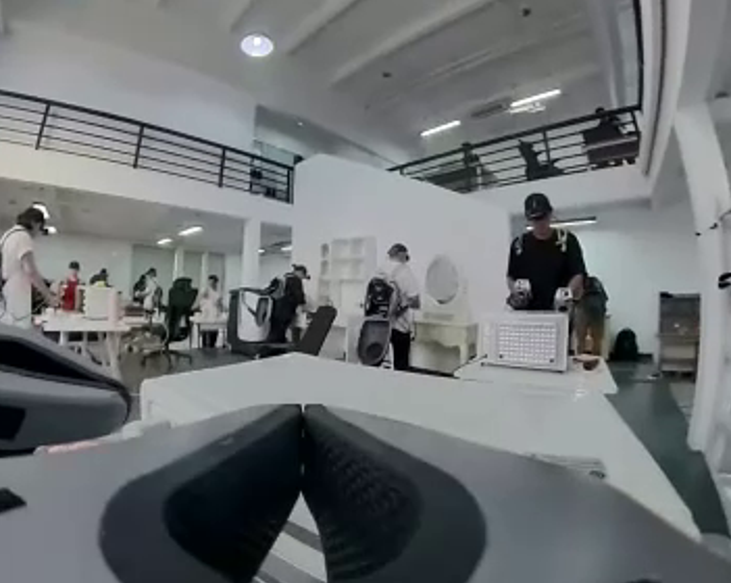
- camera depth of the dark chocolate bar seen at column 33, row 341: Dark chocolate bar not visible
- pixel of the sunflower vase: Not found
- the spot at column 80, row 136 depth value: 3.2 metres
- depth at the spot at column 444, row 111: 6.8 metres
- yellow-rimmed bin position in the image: Yellow-rimmed bin not visible
- can see the hall: Yes
